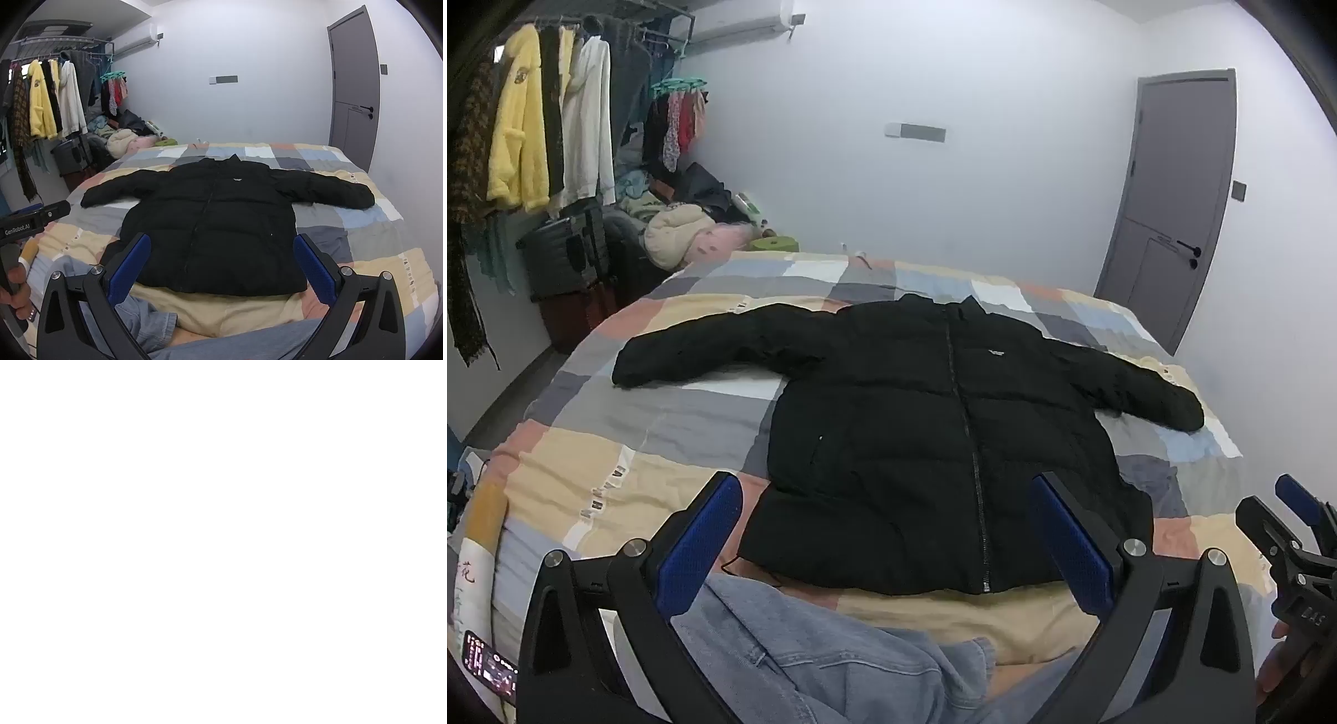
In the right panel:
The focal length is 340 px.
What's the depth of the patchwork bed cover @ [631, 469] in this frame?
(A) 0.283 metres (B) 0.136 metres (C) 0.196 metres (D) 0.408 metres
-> D
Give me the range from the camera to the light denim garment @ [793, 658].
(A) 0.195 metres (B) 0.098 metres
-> A
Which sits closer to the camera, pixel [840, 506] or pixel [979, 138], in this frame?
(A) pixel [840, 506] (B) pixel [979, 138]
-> A
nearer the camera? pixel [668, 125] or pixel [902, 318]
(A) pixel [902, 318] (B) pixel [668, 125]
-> A
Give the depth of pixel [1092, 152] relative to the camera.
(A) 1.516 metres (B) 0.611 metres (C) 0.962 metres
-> A
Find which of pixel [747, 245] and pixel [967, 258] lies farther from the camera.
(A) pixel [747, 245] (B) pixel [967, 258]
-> B
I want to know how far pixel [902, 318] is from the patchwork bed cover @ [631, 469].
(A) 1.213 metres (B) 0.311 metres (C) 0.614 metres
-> C
